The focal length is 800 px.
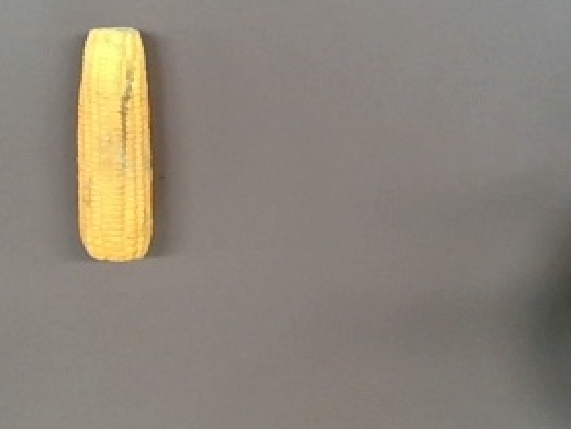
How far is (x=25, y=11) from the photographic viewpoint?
52.7 cm

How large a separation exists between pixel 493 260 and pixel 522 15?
6.85 inches

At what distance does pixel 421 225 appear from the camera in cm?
58.4

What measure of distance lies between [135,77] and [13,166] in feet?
0.384

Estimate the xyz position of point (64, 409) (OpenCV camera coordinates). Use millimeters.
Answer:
(-169, 149, 597)

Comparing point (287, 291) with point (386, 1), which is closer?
point (386, 1)

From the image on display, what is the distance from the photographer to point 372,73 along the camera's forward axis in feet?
1.821

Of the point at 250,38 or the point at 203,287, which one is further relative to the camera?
the point at 203,287

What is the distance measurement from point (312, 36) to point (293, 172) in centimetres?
9.5

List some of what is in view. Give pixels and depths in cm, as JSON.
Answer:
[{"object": "corn", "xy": [116, 141], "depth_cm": 50.8}]

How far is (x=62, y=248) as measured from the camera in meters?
0.568

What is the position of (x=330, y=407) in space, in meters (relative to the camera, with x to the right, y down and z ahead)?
(0.034, 0.148, 0.612)

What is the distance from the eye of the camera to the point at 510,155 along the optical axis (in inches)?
22.69

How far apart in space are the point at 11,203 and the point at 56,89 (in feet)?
0.289

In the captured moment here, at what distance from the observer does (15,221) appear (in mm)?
560

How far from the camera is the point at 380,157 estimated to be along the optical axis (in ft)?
1.869

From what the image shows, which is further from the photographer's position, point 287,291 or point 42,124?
point 287,291

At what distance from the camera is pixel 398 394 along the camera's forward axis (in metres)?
0.614
